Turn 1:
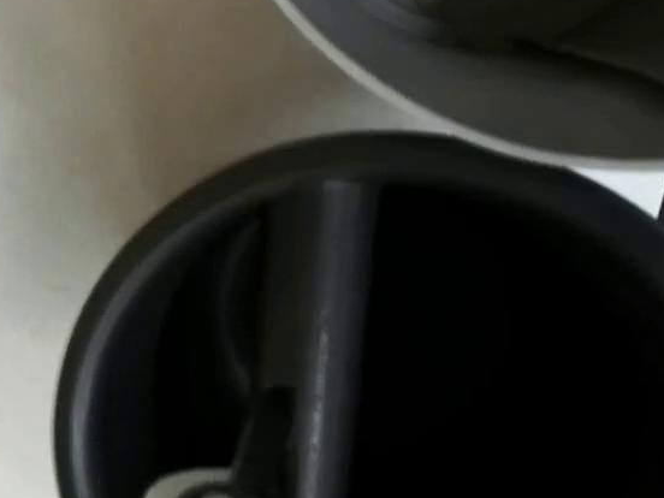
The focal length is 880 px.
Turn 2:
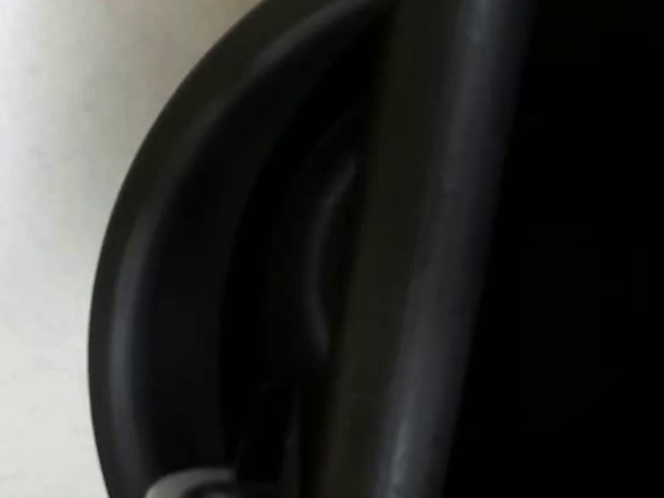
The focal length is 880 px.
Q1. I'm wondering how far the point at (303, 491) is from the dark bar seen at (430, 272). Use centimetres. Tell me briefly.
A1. My estimate is 5.3 centimeters.

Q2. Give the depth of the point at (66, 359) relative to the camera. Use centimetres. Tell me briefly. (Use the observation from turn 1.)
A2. The point at (66, 359) sits about 22.0 centimeters away.

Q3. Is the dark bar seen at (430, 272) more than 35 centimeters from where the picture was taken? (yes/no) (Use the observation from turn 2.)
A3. no

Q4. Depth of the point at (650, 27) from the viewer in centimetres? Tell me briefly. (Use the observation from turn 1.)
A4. Somewhere near 26.1 centimeters.

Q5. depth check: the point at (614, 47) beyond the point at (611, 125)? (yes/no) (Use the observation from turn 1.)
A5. yes

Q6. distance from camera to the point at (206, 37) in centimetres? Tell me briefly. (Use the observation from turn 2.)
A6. 29.5 centimeters from the camera.

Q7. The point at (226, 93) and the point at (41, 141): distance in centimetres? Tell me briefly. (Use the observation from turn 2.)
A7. Around 16.2 centimeters.

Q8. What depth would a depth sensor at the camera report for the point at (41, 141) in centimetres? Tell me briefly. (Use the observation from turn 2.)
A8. Its depth is about 30.7 centimeters.

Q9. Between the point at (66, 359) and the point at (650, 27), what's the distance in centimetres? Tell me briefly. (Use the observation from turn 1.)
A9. My estimate is 18.8 centimeters.

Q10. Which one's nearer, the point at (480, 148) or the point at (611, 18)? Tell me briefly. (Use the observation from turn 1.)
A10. It looks like the point at (480, 148) is nearer.

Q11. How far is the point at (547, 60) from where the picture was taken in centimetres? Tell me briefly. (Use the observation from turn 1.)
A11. The point at (547, 60) sits about 27.4 centimeters away.

